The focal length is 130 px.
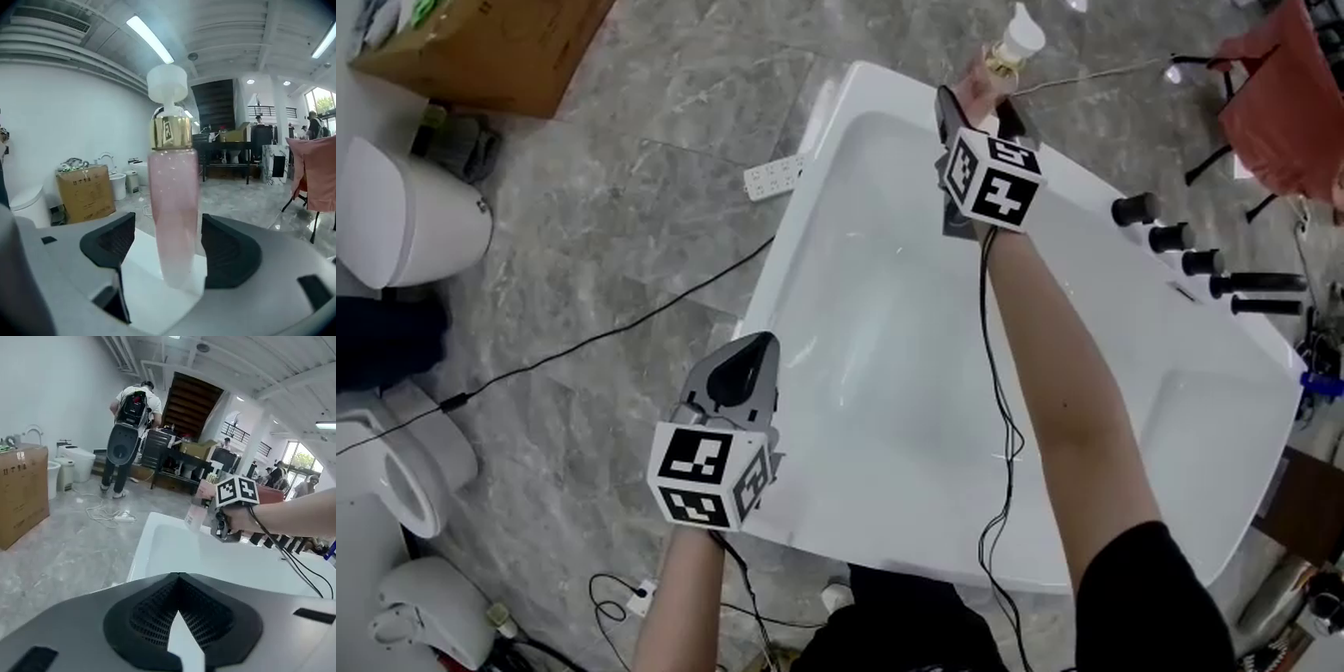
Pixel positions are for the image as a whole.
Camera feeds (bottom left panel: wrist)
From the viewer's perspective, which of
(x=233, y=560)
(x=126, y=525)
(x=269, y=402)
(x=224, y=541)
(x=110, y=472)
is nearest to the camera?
(x=224, y=541)

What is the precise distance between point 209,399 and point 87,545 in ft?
14.007

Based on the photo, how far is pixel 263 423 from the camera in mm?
2412

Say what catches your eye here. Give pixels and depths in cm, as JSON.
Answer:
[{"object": "tub", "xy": [160, 536], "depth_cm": 43.1}]

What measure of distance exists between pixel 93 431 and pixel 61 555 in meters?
2.947

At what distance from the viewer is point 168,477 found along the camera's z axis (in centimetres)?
295.5

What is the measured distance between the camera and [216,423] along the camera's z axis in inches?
116.04

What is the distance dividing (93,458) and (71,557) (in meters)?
1.679

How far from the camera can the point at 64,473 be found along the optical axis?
1.415 m

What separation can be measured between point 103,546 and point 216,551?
91.4cm

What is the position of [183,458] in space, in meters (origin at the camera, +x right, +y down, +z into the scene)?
(0.295, -0.891, 2.450)

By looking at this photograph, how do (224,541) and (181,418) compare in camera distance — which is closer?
(224,541)

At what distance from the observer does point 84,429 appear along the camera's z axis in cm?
230.1

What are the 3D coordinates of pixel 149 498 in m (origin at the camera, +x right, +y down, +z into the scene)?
(-0.302, -0.086, 2.164)

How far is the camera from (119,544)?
3.542ft

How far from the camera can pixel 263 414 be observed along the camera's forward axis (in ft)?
7.615

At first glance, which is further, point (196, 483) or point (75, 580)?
point (196, 483)

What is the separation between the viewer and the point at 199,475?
3.267m
